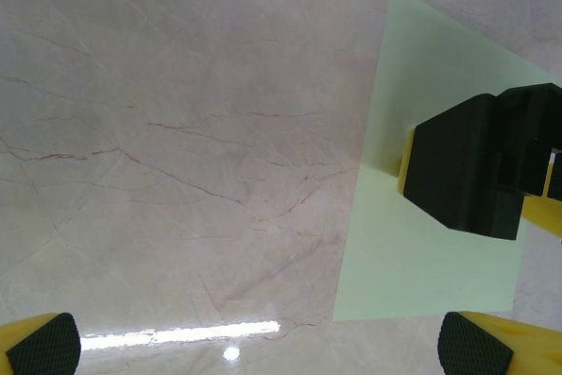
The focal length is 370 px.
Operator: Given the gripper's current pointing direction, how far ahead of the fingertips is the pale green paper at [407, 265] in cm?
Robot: 12.2
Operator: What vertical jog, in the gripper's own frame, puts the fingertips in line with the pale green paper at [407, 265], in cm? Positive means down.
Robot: 7.3
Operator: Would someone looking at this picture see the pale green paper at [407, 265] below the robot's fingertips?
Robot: no
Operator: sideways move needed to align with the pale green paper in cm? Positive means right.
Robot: 9.7
